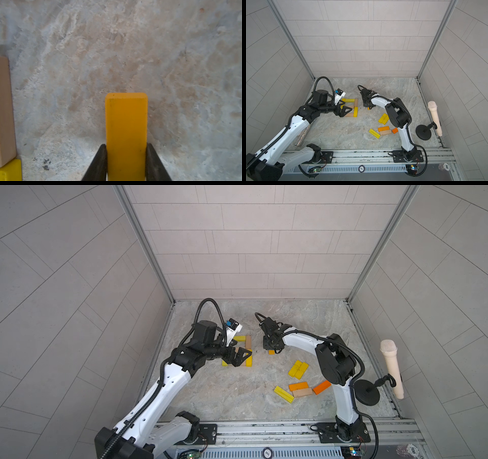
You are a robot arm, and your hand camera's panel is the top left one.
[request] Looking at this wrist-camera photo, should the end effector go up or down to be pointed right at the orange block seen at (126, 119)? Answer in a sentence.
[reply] Judging by the wrist camera, the tool tip reaches alignment with the orange block seen at (126, 119) by moving up.
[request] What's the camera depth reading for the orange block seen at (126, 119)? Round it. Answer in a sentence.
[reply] In this image, the depth of the orange block seen at (126, 119) is roughly 3 inches.
